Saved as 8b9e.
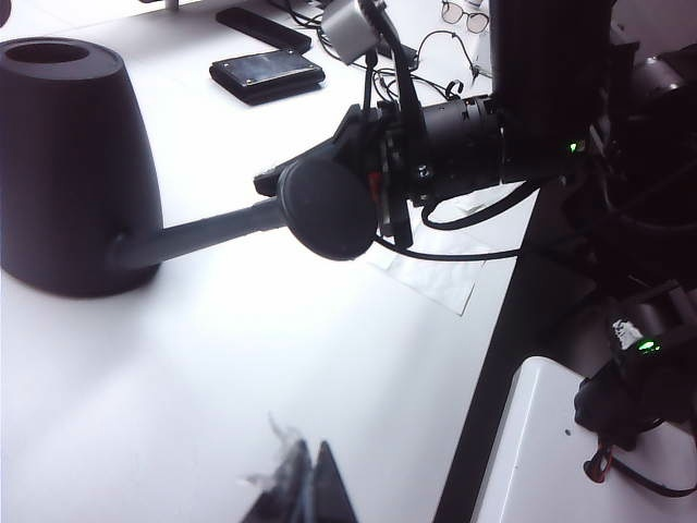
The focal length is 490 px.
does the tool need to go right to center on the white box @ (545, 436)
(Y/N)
Y
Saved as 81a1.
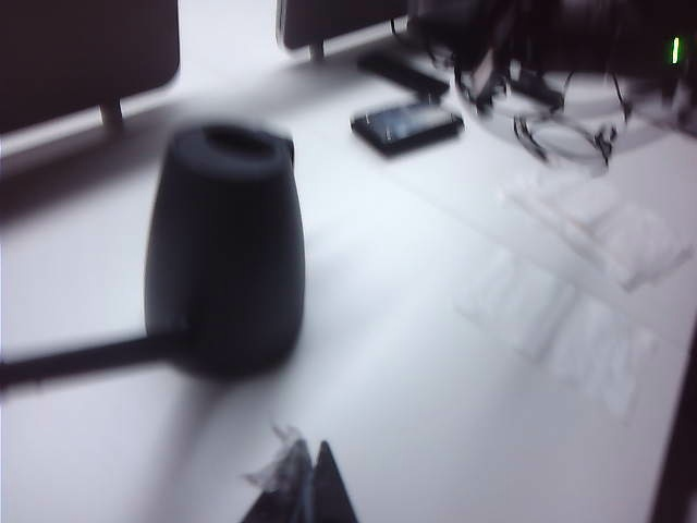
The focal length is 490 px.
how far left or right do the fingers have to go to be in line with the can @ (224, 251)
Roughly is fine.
left 9 centimetres
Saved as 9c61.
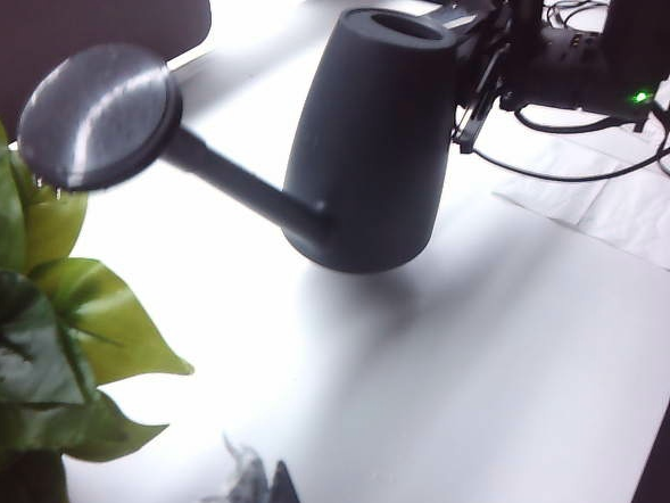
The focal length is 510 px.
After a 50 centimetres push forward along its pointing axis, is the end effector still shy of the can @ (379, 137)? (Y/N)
N
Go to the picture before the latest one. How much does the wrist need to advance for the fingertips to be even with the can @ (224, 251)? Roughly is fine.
approx. 24 centimetres
